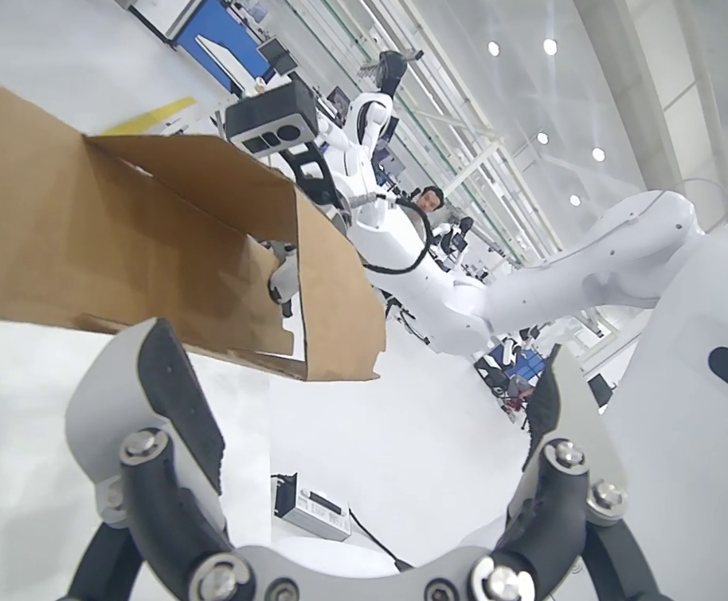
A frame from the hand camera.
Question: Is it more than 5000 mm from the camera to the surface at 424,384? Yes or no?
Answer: no

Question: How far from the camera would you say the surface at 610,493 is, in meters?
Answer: 0.08 m

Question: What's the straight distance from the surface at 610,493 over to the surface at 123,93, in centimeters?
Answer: 360 cm

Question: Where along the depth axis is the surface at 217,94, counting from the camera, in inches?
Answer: 183 in

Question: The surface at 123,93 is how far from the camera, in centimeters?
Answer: 278 cm

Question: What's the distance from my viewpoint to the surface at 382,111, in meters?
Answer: 2.41 m

